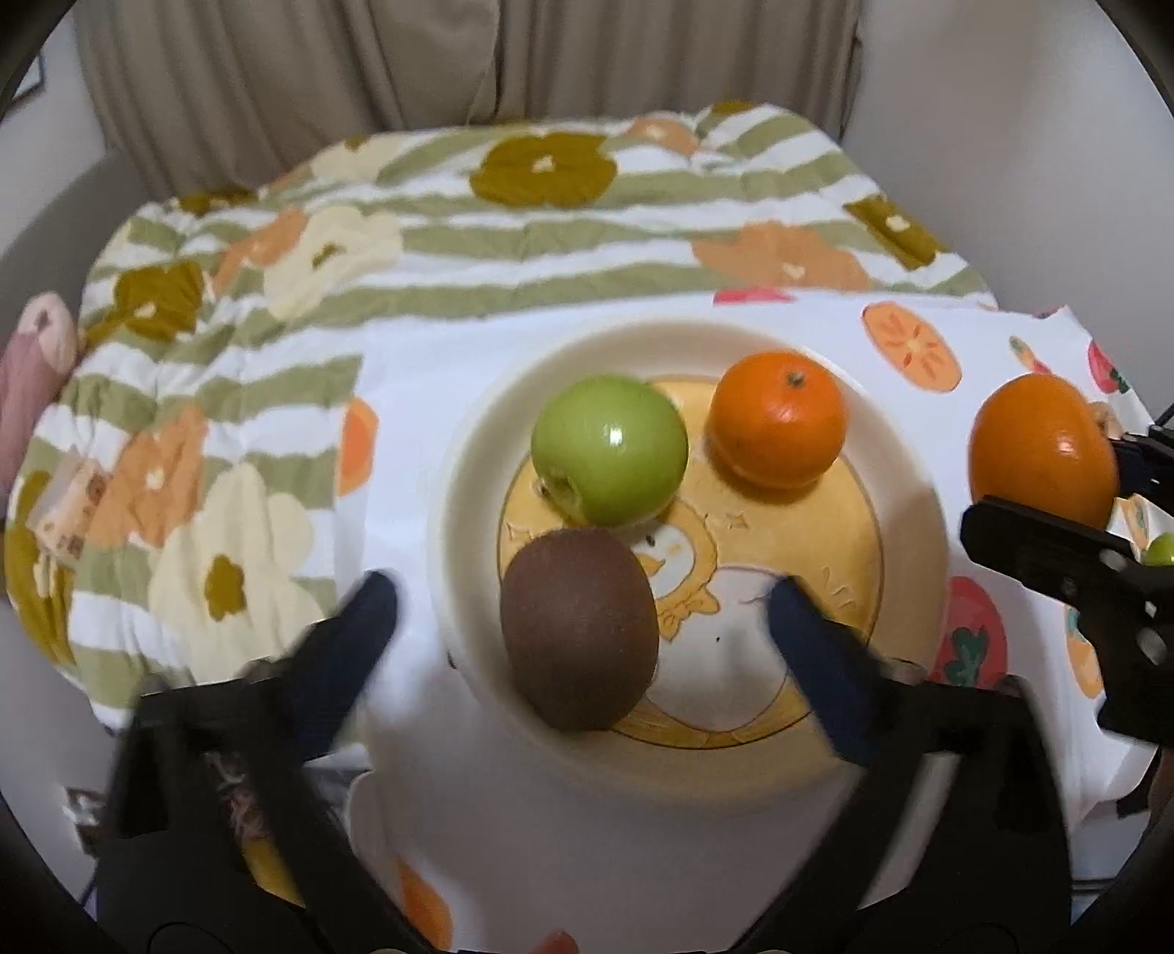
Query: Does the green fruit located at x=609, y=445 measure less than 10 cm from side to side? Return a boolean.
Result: True
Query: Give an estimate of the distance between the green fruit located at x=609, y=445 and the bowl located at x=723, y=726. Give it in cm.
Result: 10.6
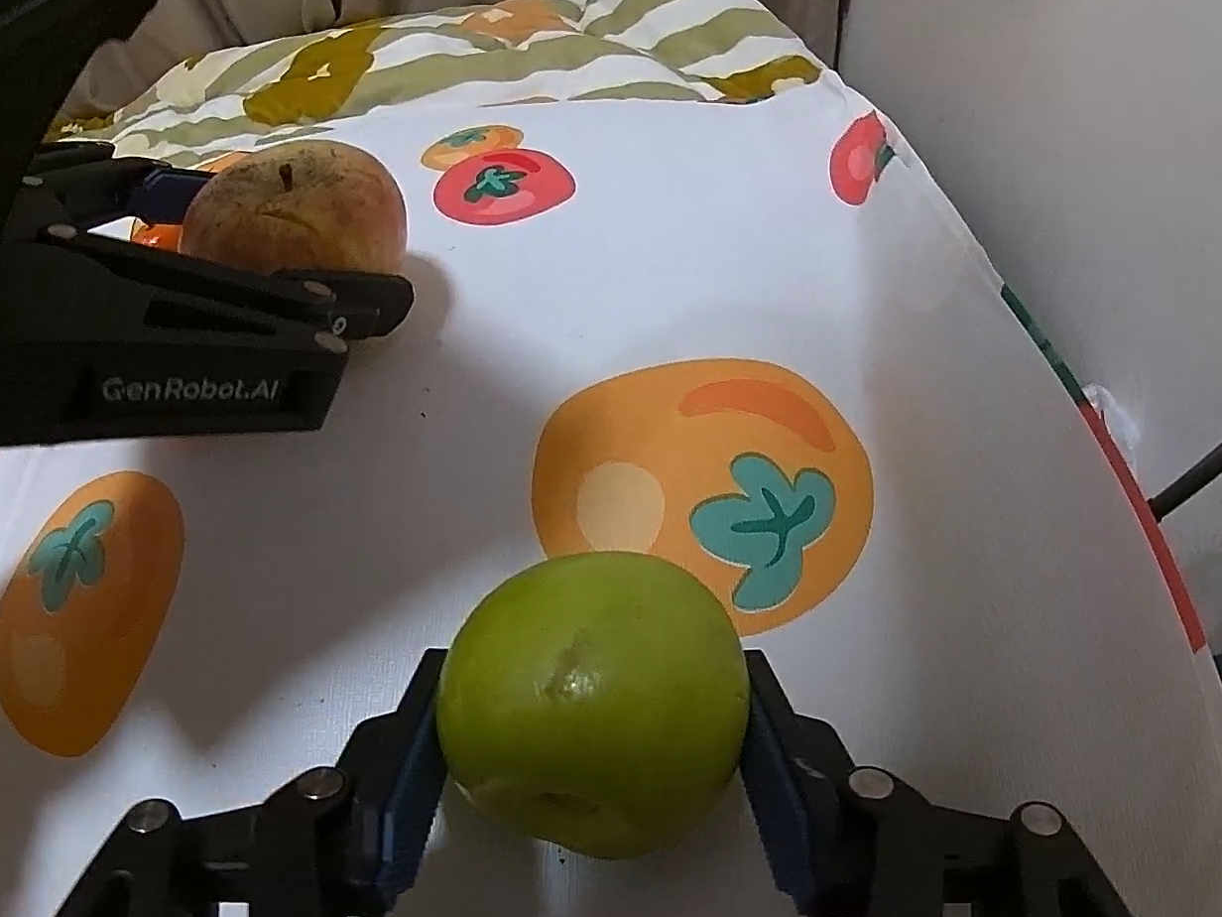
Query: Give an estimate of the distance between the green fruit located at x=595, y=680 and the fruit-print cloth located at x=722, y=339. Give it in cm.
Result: 12.8
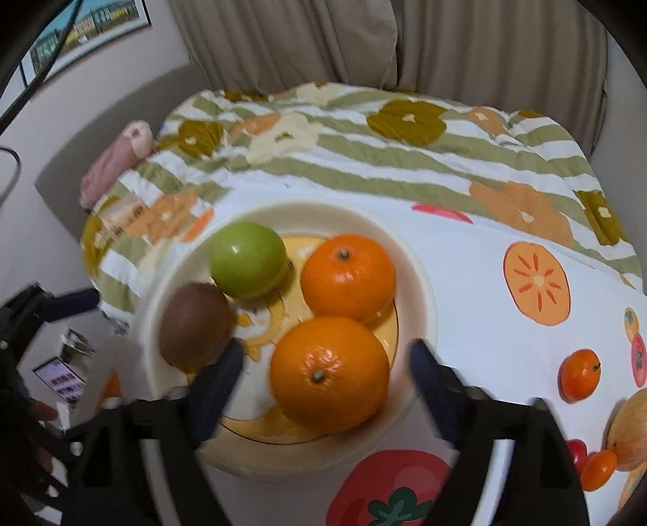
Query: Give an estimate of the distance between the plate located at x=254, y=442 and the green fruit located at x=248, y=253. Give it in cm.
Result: 11.9
